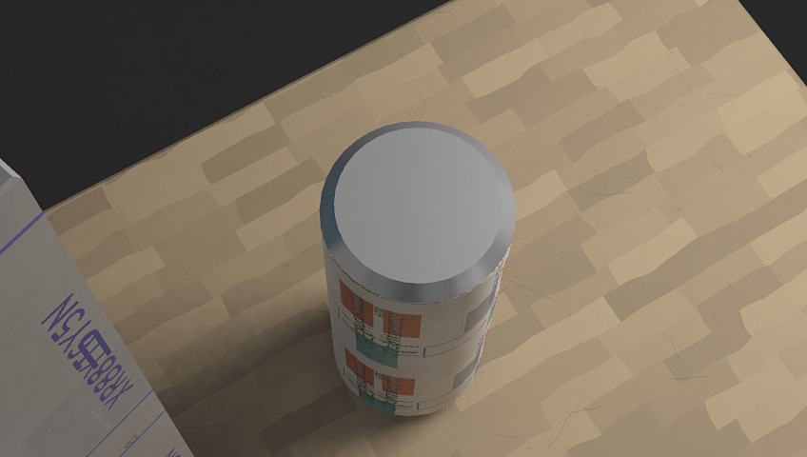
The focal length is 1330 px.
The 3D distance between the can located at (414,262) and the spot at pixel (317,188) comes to 15.9 cm.
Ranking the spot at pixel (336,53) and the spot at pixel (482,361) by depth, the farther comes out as the spot at pixel (336,53).
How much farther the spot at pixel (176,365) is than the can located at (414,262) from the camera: 12.7 cm.
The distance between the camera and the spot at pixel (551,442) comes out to 46.6 cm.
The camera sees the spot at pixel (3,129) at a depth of 128.1 cm.
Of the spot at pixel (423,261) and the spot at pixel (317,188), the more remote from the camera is the spot at pixel (317,188).
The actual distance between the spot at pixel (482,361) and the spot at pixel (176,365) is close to 11.0 cm.
